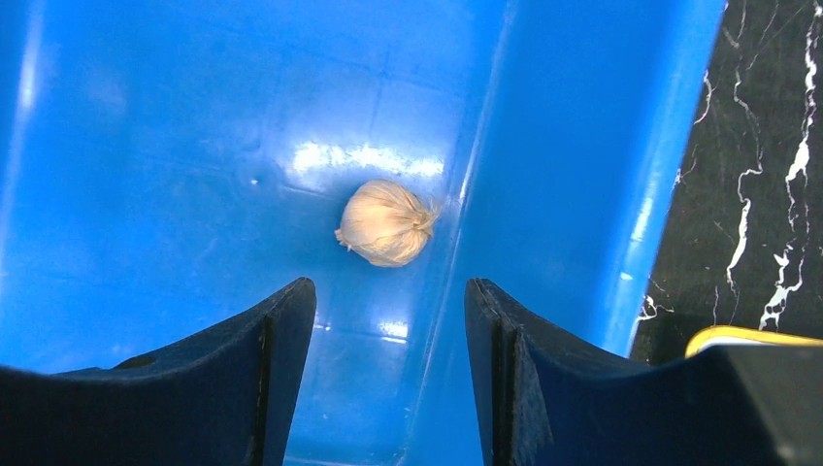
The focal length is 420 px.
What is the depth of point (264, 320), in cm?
9.9
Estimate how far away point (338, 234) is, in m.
0.23
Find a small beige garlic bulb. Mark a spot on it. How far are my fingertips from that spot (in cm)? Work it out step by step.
Where the fingertips would meet: pixel (388, 286), depth ~ 14.9 cm
Small beige garlic bulb: pixel (386, 222), depth ~ 20.6 cm
Ahead = object depth - fingertip depth = 20.6 - 14.9 = 5.7 cm
Right of the fingertips ~ -0.4 cm
Down from the fingertips ~ -2.4 cm
Distance = sqrt(ahead**2 + right**2 + down**2) = sqrt(5.7**2 + (-0.4)**2 + (-2.4)**2) = 6.2 cm
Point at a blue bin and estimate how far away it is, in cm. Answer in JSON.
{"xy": [204, 116], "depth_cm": 22.5}
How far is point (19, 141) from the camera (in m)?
0.21
